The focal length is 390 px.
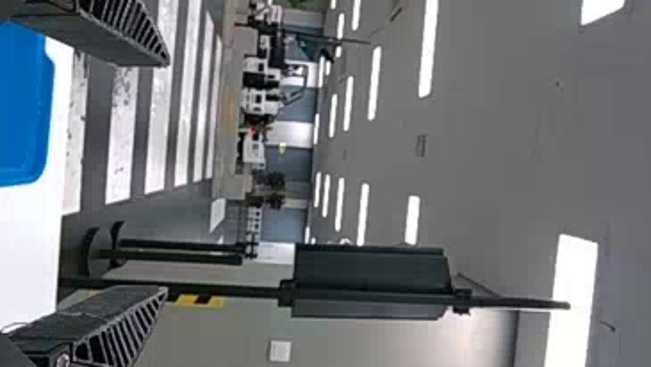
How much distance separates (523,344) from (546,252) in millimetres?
613

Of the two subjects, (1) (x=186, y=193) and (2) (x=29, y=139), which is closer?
(2) (x=29, y=139)

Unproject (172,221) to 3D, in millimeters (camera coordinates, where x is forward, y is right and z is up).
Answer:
(3687, -1494, -373)

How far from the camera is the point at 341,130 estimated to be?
8019 millimetres

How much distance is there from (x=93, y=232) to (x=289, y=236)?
7.78 metres

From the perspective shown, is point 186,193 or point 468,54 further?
point 186,193

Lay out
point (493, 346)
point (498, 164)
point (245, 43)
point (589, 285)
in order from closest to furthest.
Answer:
point (589, 285)
point (493, 346)
point (498, 164)
point (245, 43)

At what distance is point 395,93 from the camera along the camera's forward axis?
526.2cm

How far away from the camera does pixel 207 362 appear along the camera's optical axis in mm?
2212

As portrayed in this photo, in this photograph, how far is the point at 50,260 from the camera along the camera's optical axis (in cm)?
48.9

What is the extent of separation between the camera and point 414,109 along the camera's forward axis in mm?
4556

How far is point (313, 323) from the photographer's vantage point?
229.2 centimetres

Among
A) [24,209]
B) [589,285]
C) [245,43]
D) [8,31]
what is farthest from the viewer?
[245,43]

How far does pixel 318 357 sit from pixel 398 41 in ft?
14.16

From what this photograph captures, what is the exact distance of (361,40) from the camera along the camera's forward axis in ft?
23.49

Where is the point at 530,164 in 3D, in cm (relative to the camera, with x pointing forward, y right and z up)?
(252.0, 130.8, 12.1)

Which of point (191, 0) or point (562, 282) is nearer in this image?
point (562, 282)

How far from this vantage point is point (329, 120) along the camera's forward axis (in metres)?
9.15

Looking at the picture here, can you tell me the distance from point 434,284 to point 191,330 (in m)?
1.39

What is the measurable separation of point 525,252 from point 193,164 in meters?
3.48

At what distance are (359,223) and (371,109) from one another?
1893 mm

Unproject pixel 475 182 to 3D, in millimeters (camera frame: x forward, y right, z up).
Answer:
(3154, 1198, 9)

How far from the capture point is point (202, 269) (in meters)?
2.37
